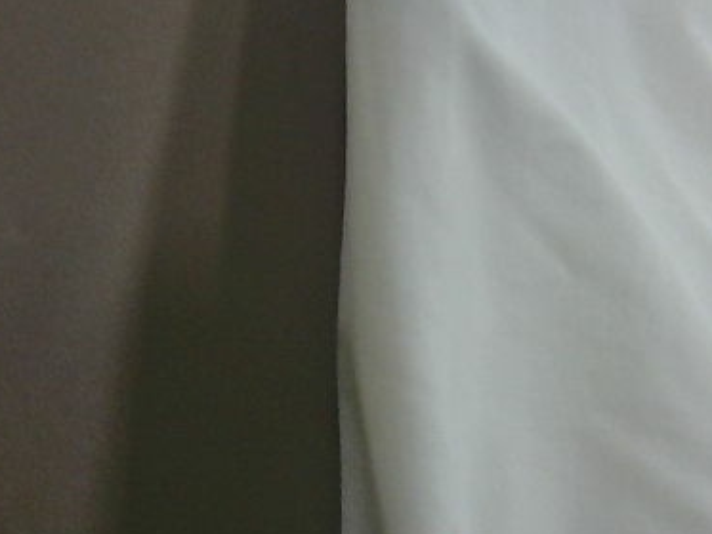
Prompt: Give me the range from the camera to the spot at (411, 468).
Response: 15.9 centimeters.

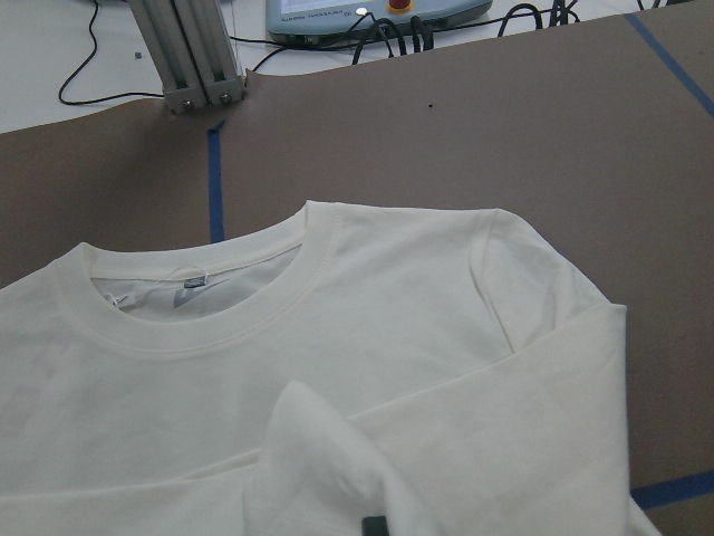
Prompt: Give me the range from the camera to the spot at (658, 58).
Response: 45.7 centimeters.

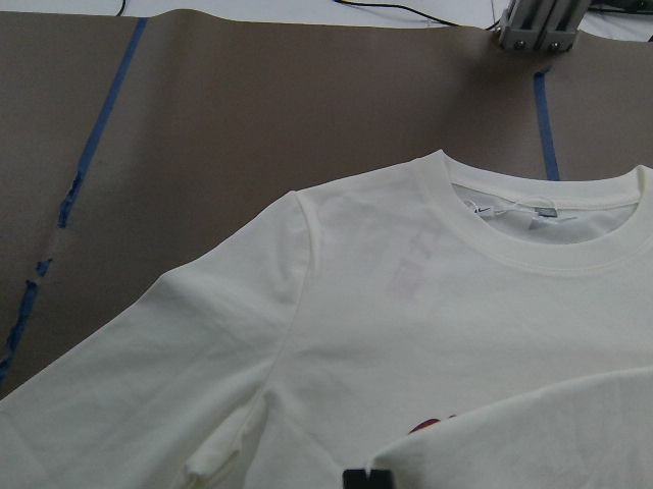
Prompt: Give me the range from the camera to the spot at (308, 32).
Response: 48.4 centimeters.

